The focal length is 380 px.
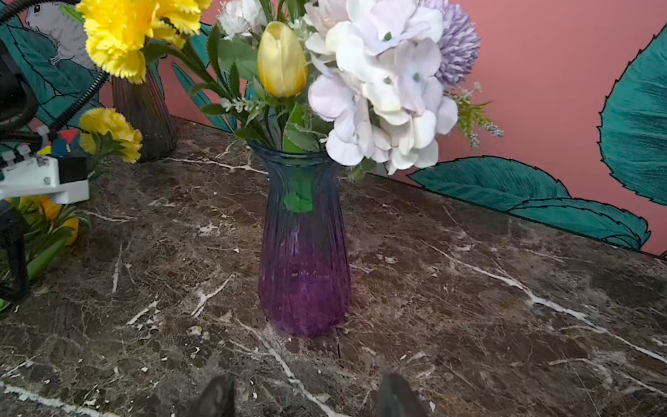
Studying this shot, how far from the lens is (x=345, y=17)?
0.714 ft

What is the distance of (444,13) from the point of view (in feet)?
0.77

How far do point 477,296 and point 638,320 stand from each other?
17.4cm

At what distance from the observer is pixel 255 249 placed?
0.52 meters

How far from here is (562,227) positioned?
0.62 metres

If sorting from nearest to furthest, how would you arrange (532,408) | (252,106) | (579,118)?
1. (252,106)
2. (532,408)
3. (579,118)

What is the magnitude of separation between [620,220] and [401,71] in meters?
0.55

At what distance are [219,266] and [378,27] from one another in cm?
38.2

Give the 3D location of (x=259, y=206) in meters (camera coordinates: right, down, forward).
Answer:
(-0.120, -0.004, 0.591)

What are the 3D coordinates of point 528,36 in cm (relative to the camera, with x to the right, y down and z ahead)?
(25.7, -21.5, 50.8)

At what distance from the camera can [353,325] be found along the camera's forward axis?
1.454 feet

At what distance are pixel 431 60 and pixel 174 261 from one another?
0.42 m

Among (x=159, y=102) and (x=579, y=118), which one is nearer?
(x=579, y=118)

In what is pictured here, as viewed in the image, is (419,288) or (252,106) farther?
(419,288)

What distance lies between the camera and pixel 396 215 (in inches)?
23.31

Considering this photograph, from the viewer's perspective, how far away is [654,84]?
0.48m

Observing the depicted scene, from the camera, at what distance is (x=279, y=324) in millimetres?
418
